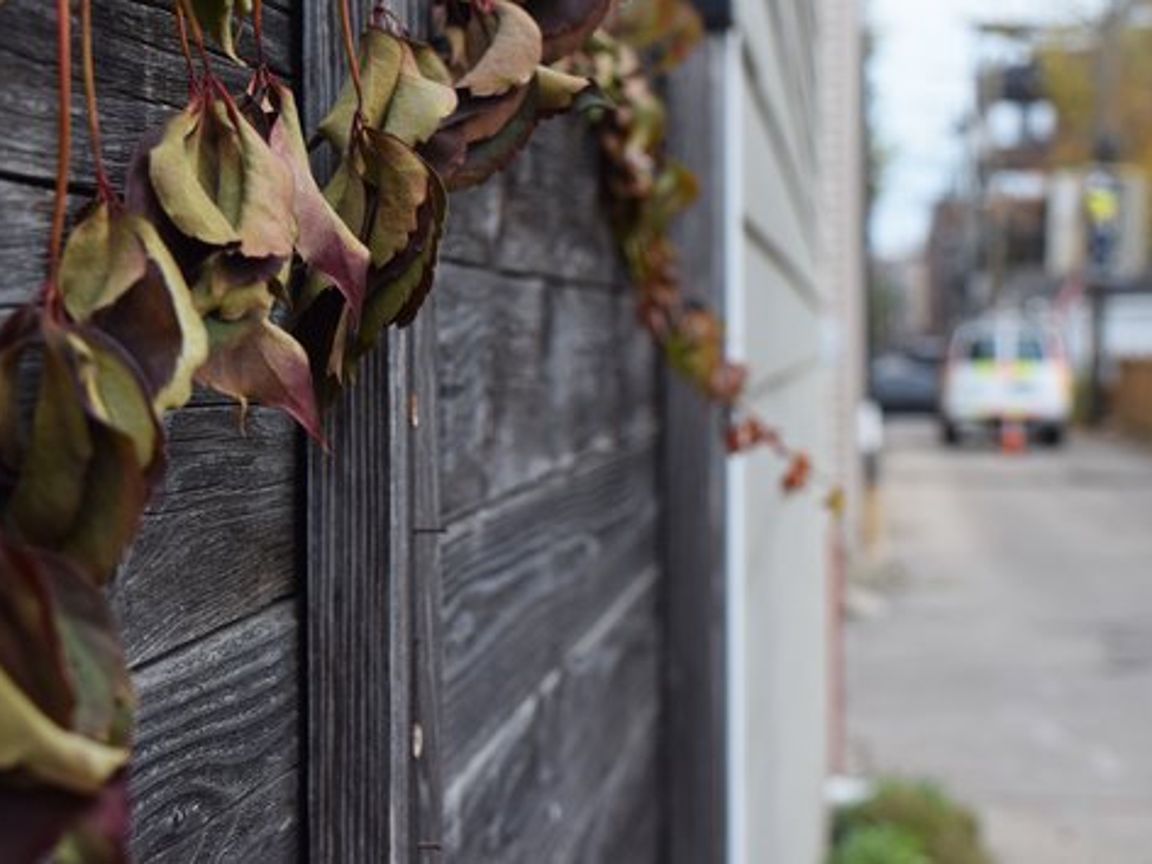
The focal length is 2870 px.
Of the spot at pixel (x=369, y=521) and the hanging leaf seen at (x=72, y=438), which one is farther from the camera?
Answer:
The spot at pixel (x=369, y=521)
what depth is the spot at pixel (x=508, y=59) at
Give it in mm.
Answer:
1126 millimeters
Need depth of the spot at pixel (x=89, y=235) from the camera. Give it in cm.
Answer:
81.4 centimeters
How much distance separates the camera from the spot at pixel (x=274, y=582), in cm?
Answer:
103.5 centimeters
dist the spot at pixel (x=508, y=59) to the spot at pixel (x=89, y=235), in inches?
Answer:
13.7 inches
